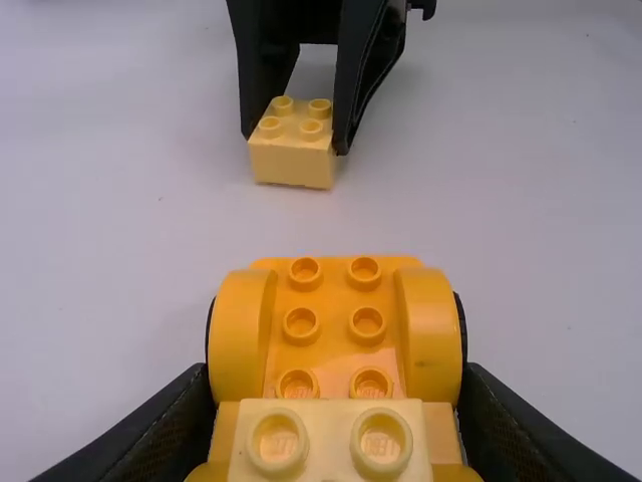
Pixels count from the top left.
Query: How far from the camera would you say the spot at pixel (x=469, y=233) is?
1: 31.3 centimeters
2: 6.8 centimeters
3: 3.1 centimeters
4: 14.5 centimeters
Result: 4
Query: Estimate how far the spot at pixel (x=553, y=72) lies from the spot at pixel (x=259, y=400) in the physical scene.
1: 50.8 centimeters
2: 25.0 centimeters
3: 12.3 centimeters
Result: 2
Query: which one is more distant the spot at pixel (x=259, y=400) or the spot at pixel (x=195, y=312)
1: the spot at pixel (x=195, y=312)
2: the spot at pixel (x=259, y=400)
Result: 1
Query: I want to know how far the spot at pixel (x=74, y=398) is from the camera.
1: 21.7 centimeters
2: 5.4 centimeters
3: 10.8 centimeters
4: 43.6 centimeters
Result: 3
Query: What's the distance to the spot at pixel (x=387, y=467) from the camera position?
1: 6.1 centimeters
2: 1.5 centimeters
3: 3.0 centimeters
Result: 1
